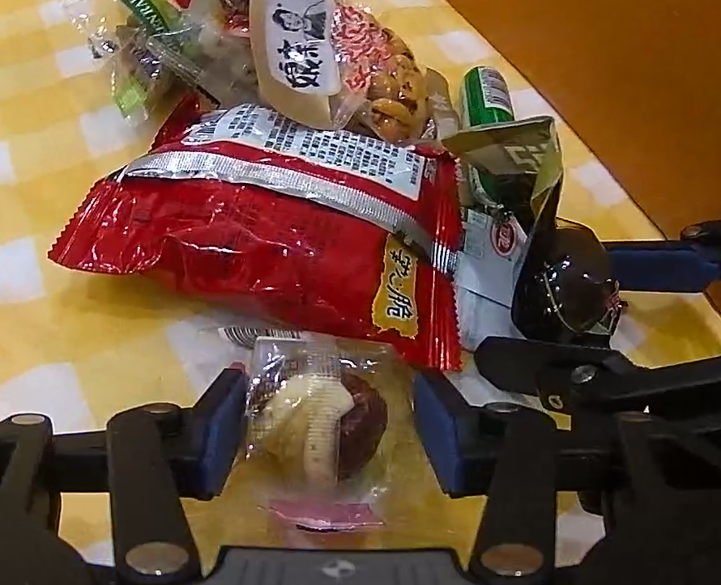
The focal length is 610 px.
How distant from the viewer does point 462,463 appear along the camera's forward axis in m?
0.102

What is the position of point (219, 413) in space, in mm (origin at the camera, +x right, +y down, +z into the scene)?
(-28, 24, 117)

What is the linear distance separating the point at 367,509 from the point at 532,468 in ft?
0.199

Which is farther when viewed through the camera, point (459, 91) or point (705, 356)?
point (459, 91)

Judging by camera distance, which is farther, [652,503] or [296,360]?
[296,360]

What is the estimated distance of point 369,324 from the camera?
0.166 metres

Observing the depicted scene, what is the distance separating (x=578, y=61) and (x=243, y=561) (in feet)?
0.895

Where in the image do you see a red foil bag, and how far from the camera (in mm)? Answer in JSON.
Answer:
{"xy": [270, 250], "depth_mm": 166}

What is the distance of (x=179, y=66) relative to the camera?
209 millimetres

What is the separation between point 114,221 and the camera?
0.171 m

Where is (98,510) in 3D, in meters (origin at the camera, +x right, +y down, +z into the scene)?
(-0.069, 0.060, 0.144)

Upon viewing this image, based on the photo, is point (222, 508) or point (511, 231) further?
point (511, 231)

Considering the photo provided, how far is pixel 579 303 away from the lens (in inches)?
6.89

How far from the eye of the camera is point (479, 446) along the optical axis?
4.09 inches

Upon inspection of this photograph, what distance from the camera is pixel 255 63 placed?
192 millimetres

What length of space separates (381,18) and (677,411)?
264 mm

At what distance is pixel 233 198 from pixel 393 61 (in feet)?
0.318

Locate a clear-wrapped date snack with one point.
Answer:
[326, 418]

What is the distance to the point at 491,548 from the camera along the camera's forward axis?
66mm
